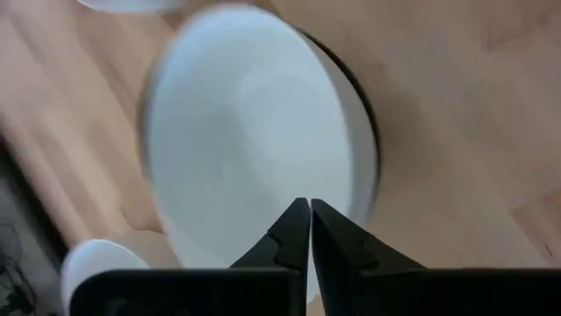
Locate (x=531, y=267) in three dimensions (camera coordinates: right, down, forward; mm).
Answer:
(165, 71, 187)

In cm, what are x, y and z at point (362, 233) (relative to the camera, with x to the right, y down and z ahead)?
(2.1, 1.9, 7.4)

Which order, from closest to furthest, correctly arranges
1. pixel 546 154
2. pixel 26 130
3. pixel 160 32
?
pixel 546 154, pixel 160 32, pixel 26 130

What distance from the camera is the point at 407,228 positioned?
0.705ft

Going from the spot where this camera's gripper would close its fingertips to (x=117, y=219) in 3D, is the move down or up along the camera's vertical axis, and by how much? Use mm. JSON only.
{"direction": "down", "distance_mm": 52}

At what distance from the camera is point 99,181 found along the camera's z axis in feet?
1.126

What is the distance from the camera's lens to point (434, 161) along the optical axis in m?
0.202

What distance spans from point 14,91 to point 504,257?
57.9 cm

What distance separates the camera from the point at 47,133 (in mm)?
370

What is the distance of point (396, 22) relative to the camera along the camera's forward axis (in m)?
0.201

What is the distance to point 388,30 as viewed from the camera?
8.00 inches

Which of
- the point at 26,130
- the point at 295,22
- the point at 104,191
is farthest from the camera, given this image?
the point at 26,130

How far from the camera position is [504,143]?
0.185 meters

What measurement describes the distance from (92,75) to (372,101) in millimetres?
314

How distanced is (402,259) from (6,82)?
542mm

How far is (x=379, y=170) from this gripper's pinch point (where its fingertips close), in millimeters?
125

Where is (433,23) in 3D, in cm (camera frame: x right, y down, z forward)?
(10.3, -9.4, 19.2)

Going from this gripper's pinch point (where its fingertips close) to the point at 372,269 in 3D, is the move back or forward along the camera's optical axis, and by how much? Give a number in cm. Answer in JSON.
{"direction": "back", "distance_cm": 5.3}

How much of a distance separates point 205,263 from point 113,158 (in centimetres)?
20.6

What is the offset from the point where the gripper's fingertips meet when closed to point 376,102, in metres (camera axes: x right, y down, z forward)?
(0.060, -0.063, 0.103)

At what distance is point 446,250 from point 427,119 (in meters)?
0.097

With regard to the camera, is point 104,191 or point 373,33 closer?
point 373,33

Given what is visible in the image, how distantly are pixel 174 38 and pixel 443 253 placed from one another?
300mm

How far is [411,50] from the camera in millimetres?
199

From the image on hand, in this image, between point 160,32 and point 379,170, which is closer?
point 379,170

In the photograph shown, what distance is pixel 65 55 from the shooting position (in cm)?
33.9

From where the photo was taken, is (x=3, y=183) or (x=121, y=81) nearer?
(x=121, y=81)
